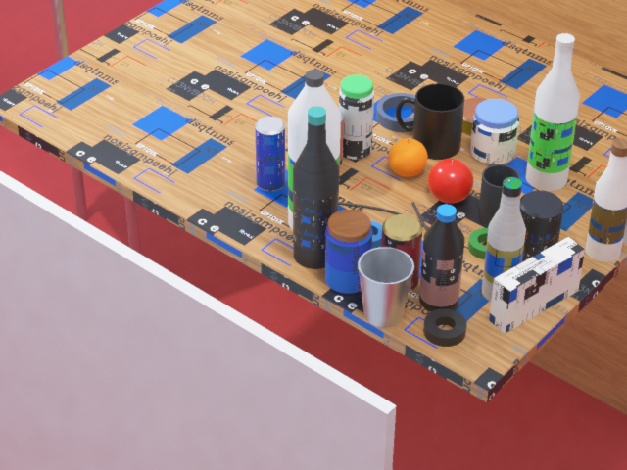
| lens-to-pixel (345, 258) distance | 8 ft |
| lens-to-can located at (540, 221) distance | 8 ft |
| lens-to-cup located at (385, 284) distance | 8 ft |
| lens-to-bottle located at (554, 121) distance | 9 ft |
